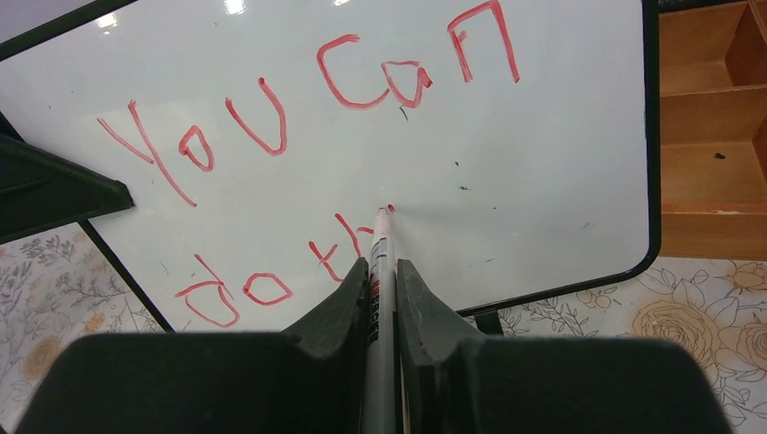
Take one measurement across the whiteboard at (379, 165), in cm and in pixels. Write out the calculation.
Real size ≈ 29.4 cm
Edge pixels: (81, 165), (647, 165)
Apparent size = 647 - 81 = 566 px
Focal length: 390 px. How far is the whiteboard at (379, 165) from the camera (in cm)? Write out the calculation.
Depth = focal length × real size / apparent size = 390 × 29.4 / 566 = 20.3 cm
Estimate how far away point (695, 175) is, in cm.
25.5
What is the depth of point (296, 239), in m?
0.22
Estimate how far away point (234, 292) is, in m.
0.24
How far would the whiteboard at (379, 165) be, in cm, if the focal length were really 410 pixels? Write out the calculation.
Depth = focal length × real size / apparent size = 410 × 29.4 / 566 = 21.3 cm
